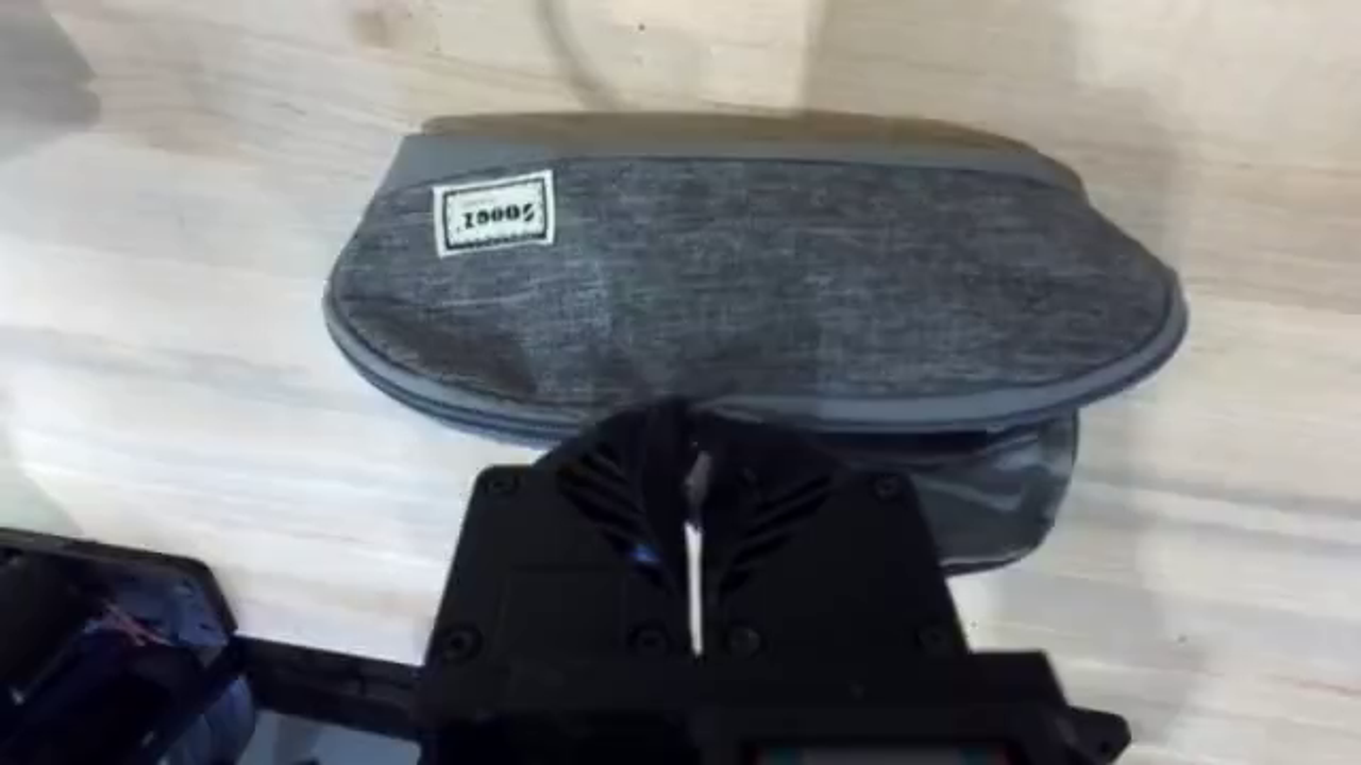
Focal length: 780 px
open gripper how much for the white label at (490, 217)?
It's about 2.0 cm across.
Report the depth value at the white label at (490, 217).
22.2 cm.
